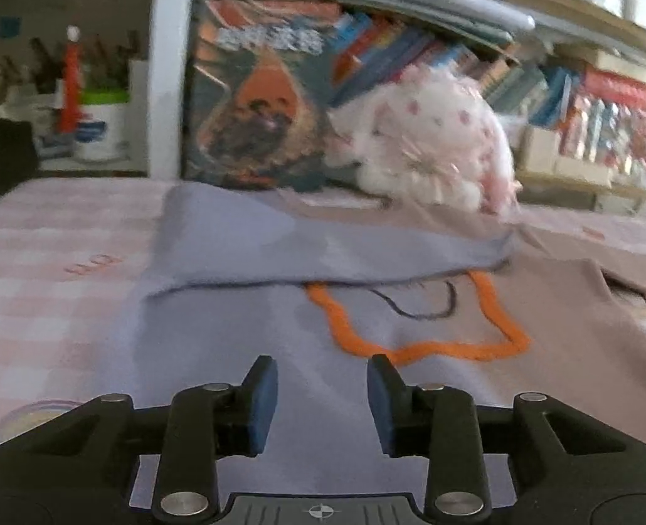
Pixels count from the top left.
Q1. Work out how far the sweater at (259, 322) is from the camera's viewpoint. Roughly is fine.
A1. Around 0.28 meters.

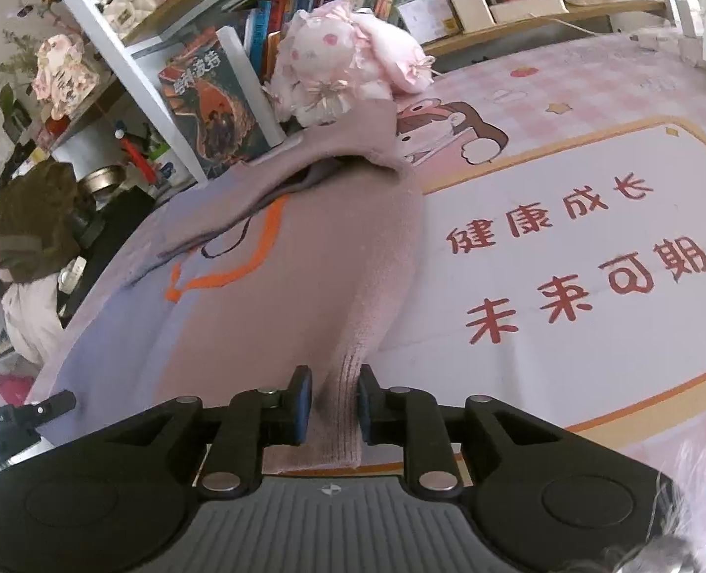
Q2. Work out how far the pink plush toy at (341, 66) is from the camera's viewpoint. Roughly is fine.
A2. Around 0.42 meters.

